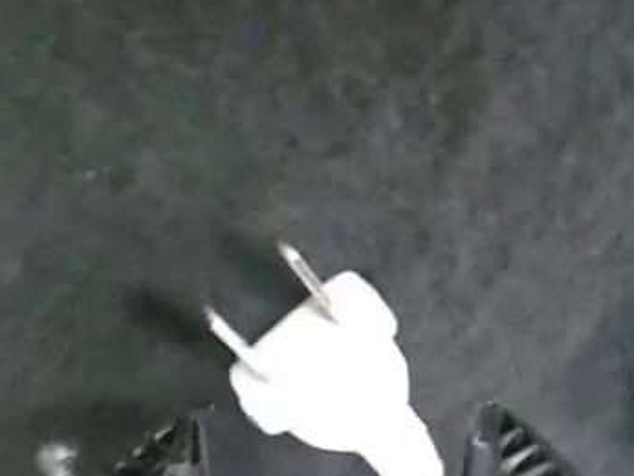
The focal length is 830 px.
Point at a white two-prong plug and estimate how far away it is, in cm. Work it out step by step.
Position in the image: (316, 368)
Edges: (243, 412), (399, 353)
Size in pixels = sqrt((399 - 243)**2 + (412 - 353)**2) = 167 px
Real size ~ 2.5 cm
Depth = focal length * real size / size in pixels = 830 * 2.5 / 167 = 12.4 cm
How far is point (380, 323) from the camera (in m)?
0.122
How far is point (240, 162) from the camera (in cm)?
11.0
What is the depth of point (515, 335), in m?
0.137
